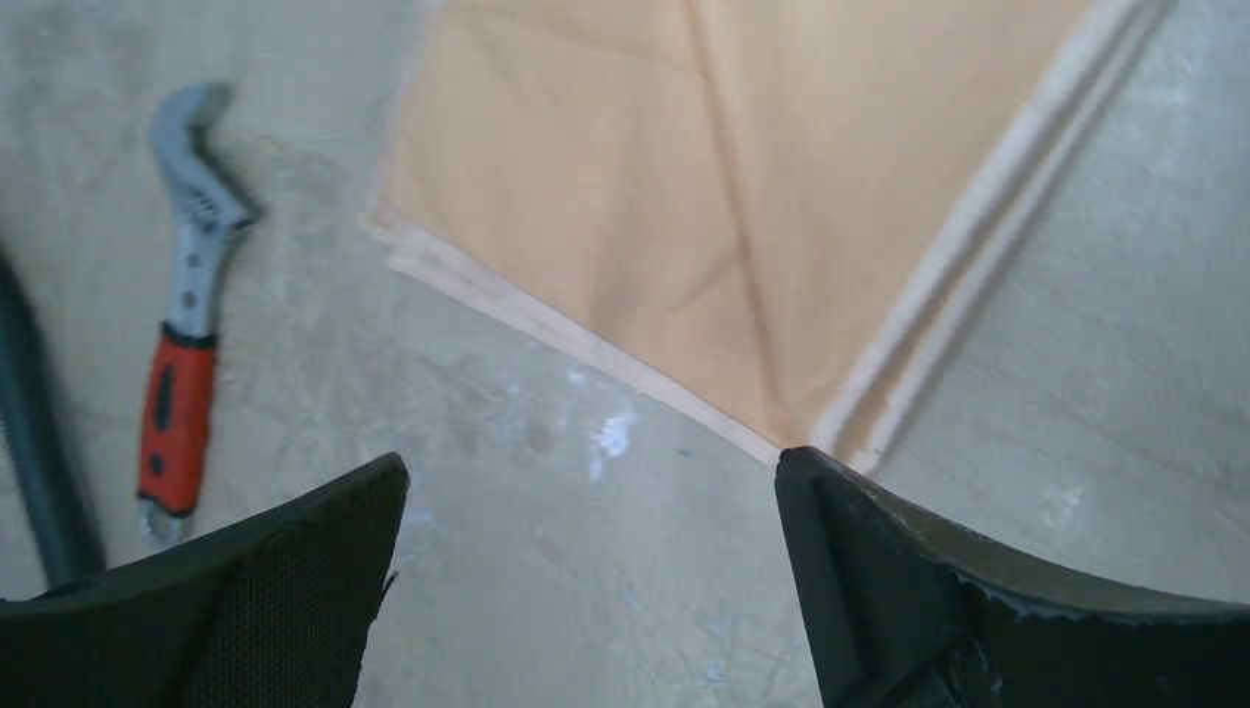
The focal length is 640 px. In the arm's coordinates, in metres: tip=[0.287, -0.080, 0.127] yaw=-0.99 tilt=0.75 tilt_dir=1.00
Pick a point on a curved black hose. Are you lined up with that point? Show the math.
Curved black hose: pixel (71, 553)
Where the gripper would land if lowered straight down: (712, 383)
Gap right in the image ≈ -0.380 m
Gap up in the image ≈ -0.126 m
Image right, in the arm's axes = (cos(yaw), sin(yaw)) = (cos(-0.99), sin(-0.99)) = (0.549, -0.836)
Image up, in the arm's axes = (-sin(yaw), cos(yaw)) = (0.836, 0.549)
Move = gap right · image right + gap up · image up = -0.380 · (0.549, -0.836) + (-0.126) · (0.836, 0.549) = (-0.314, 0.249) m
New position = tip + move = (0.287, -0.080) + (-0.314, 0.249) = (-0.027, 0.169) m
Distance to move = √((-0.314)² + 0.249²) = 0.401 m
Lined up (within 0.02 m)? 0.401 ≥ 0.02, so no
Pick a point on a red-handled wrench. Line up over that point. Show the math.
Red-handled wrench: pixel (214, 213)
Where the gripper would land if lowered straight down: (712, 383)
Gap right in the image ≈ -0.237 m
Gap up in the image ≈ 0.069 m
Image right, in the arm's axes = (cos(yaw), sin(yaw)) = (cos(-0.99), sin(-0.99)) = (0.549, -0.836)
Image up, in the arm's axes = (-sin(yaw), cos(yaw)) = (0.836, 0.549)
Move = gap right · image right + gap up · image up = -0.237 · (0.549, -0.836) + 0.069 · (0.836, 0.549) = (-0.072, 0.236) m
New position = tip + move = (0.287, -0.080) + (-0.072, 0.236) = (0.215, 0.156) m
Distance to move = √((-0.072)² + 0.236²) = 0.247 m
Lined up before moving (within 0.02 m)? 0.247 ≥ 0.02, so no
